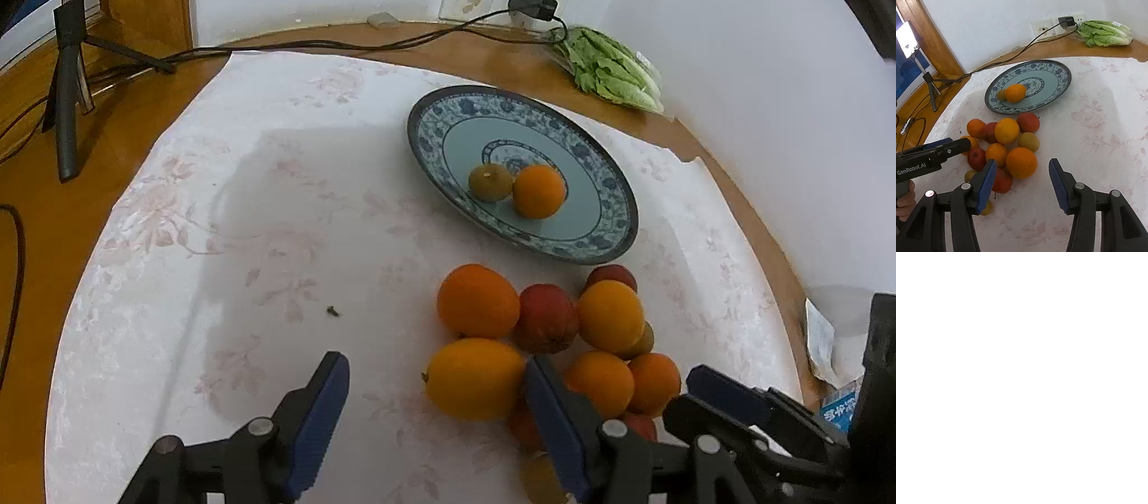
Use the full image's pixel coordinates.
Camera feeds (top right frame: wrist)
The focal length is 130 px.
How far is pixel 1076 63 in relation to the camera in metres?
0.255

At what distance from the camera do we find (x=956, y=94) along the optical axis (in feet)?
1.280

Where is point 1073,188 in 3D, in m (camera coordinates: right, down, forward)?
(0.033, 0.041, 0.071)

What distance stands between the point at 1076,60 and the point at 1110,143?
0.225 metres

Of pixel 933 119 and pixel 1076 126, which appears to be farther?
pixel 933 119

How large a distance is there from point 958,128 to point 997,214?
0.192m

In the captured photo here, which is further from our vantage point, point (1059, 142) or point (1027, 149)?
point (1059, 142)

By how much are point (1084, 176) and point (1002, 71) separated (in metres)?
0.343

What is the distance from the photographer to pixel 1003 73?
292mm

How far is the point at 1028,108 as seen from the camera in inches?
8.01

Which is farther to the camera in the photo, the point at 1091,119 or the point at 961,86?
the point at 961,86

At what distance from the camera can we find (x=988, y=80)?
33.9cm

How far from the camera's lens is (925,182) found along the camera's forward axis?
19.2cm

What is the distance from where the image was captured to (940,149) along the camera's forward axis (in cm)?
12.4

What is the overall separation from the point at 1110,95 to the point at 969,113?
284 millimetres

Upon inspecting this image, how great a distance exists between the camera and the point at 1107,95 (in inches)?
6.81

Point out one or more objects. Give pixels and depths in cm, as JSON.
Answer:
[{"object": "blue-patterned plate", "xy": [1062, 80], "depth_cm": 21.6}, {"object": "large orange", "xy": [1021, 162], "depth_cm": 12.9}, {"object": "floral cloth", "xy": [1116, 123], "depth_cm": 14.0}]

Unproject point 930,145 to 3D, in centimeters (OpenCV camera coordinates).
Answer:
(-15.6, 3.2, 17.5)
